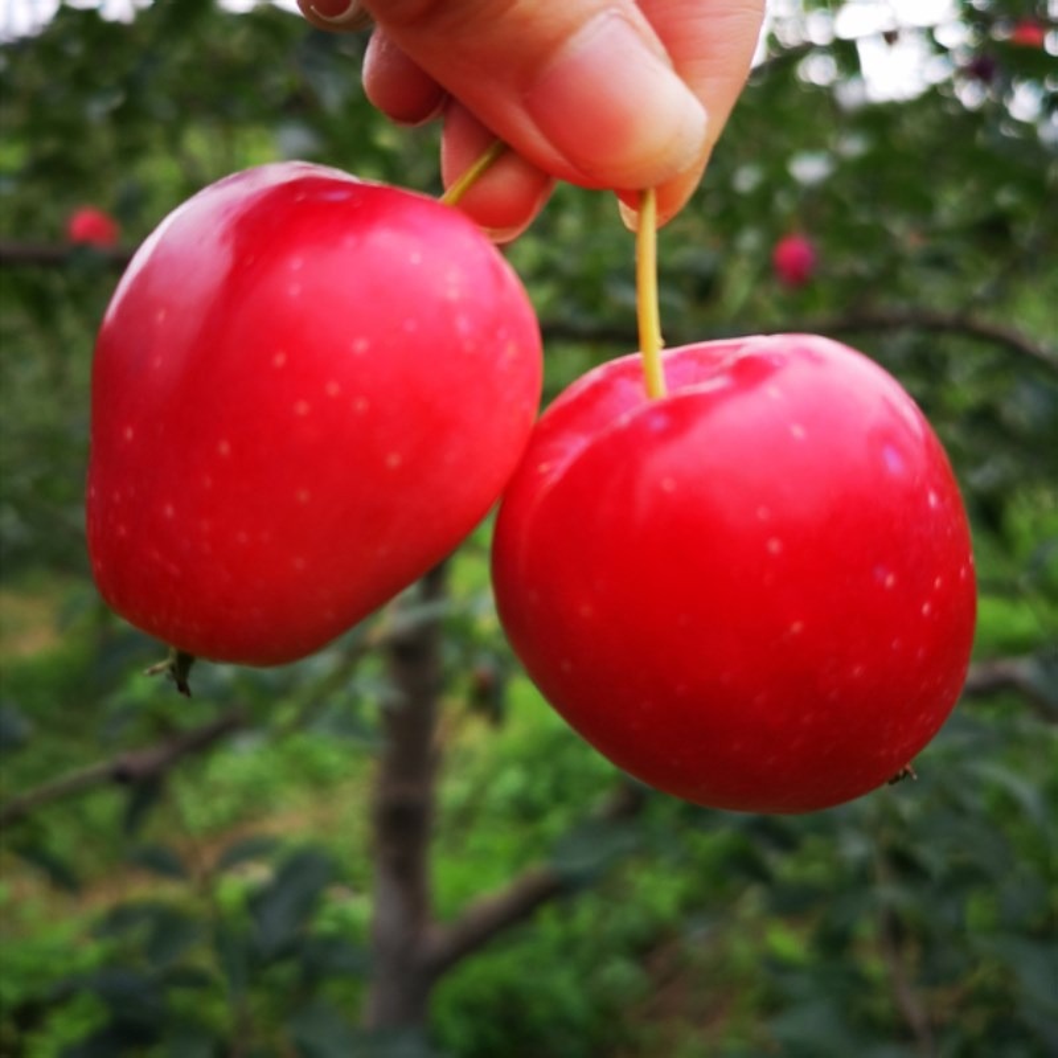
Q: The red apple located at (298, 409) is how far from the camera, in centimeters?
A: About 19.0 centimetres.
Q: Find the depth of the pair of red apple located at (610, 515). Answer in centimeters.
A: About 19.4 centimetres.
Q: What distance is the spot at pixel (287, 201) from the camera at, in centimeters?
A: About 19.9 centimetres.
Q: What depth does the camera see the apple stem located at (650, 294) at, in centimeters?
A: About 19.2 centimetres.
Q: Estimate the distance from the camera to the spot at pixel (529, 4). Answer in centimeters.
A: About 19.6 centimetres.
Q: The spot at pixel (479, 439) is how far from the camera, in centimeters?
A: About 19.7 centimetres.
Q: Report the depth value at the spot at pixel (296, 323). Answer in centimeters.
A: About 19.1 centimetres.
